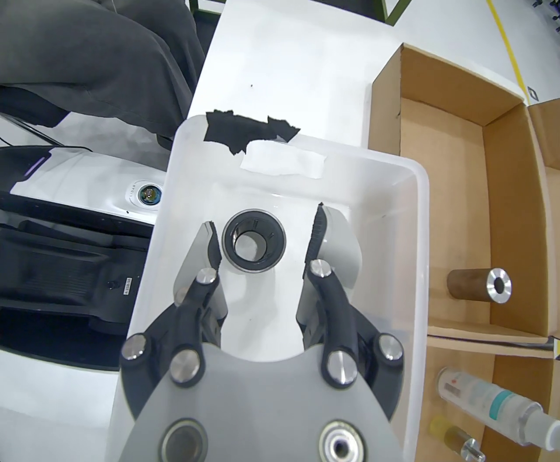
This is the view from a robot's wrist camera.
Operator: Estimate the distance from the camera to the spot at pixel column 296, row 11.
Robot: It's 31.3 cm away.
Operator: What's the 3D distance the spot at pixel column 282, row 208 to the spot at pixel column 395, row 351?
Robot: About 19.4 cm.
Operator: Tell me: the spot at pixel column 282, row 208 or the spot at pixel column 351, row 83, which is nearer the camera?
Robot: The spot at pixel column 282, row 208 is nearer.
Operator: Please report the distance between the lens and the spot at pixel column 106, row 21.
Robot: 29.5 cm or so.
